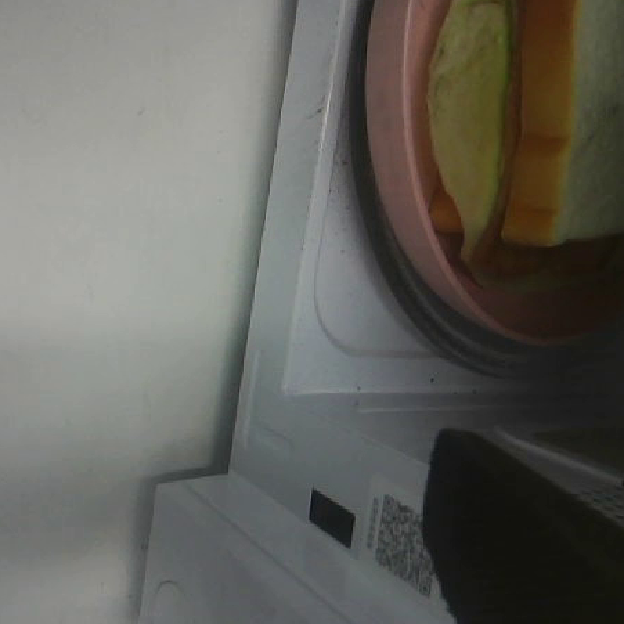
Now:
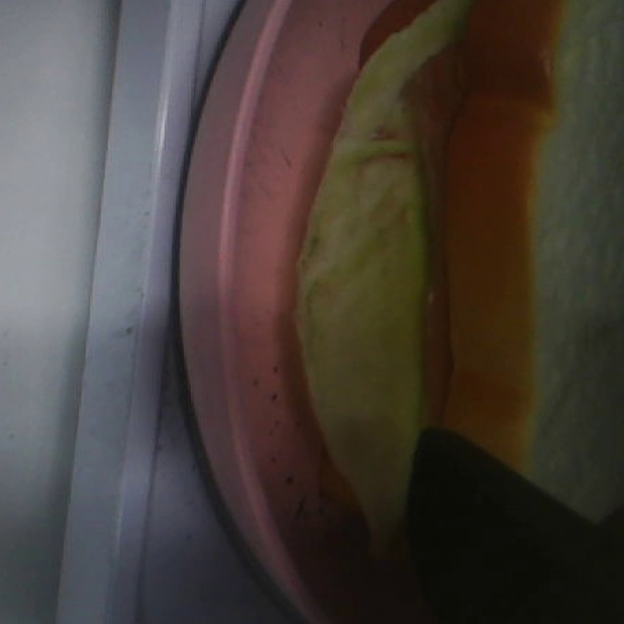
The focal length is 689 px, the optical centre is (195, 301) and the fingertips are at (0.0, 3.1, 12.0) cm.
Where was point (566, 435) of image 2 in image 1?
[592, 164]
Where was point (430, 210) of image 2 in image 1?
[513, 34]
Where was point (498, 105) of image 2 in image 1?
out of view
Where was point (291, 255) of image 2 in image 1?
[423, 63]
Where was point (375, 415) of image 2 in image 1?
[471, 163]
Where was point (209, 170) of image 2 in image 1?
out of view
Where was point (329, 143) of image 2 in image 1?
out of view
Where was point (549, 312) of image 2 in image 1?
[582, 88]
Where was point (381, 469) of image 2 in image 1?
[474, 196]
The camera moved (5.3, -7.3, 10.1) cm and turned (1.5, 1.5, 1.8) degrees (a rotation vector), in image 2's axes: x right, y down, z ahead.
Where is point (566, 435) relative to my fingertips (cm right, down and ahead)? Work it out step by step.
In image 1: (592, 164)
Lens distortion: small
With the camera's turn undone = (592, 164) rotated by (-1.5, -1.5, -1.8) degrees = (562, 173)
Shift in y = 173 - 435 = -262 px
Pixels from centre = 173 - 301 = -128 px
Depth = (focal length × move down - pixels from centre × move ahead) / shift = (689 × (-7.3) - (-128) × 10.1) / (-262) = (-5029.7 - (-1292.8)) / (-262) = -3736.9 / (-262) = 14.3 cm
Right of the camera = (x - centre x) × depth / focal length = (566 - 195) × 14.3 / 689 = 7.7 cm
Down from the camera = (y - centre y) × depth / focal length = (435 - 301) × 14.3 / 689 = 2.8 cm
From the fingertips = (right, down, depth) - fingertips = (7.7, 2.8, 14.3) - (0.0, 3.1, 12.0) = (7.7, -0.3, 2.3) cm
Would closing now pinch that exact spot? no
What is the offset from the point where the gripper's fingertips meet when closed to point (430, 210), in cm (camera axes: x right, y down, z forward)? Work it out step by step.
In image 1: (513, 34)
Lens distortion: small
With the camera's turn undone = (513, 34) rotated by (-1.5, -1.5, -1.8) degrees = (480, 48)
Shift in y = 48 - 210 = -162 px
Pixels from centre = 48 - 301 = -253 px
Depth = (focal length × move down - pixels from centre × move ahead) / shift = (689 × (-7.3) - (-253) × 10.1) / (-162) = (-5029.7 - (-2555.3)) / (-162) = -2474.4 / (-162) = 15.3 cm
Right of the camera = (x - centre x) × depth / focal length = (430 - 195) × 15.3 / 689 = 5.2 cm
Down from the camera = (y - centre y) × depth / focal length = (210 - 301) × 15.3 / 689 = -2.0 cm
From the fingertips = (right, down, depth) - fingertips = (5.2, -2.0, 15.3) - (0.0, 3.1, 12.0) = (5.2, -5.1, 3.3) cm
Would closing now pinch that exact spot? no
